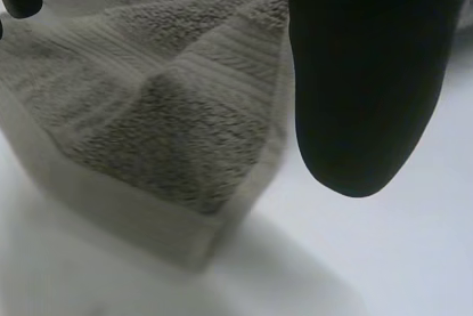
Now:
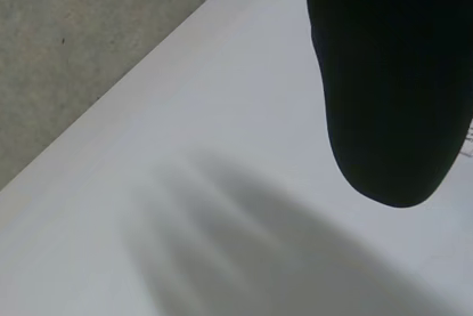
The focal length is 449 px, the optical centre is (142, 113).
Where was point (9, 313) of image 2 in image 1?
out of view
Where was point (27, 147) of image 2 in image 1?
out of view
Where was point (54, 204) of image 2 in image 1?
out of view
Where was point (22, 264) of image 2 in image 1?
out of view
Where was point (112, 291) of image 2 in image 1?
out of view
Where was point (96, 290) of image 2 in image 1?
out of view
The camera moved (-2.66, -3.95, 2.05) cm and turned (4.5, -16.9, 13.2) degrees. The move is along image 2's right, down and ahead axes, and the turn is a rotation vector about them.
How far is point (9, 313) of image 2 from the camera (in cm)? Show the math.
Match in image 1: out of view, so can't triangulate
Depth by eye ≈ 37.6 cm
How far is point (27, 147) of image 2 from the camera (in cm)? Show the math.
Match in image 1: out of view, so can't triangulate
Depth by eye ≈ 67.3 cm
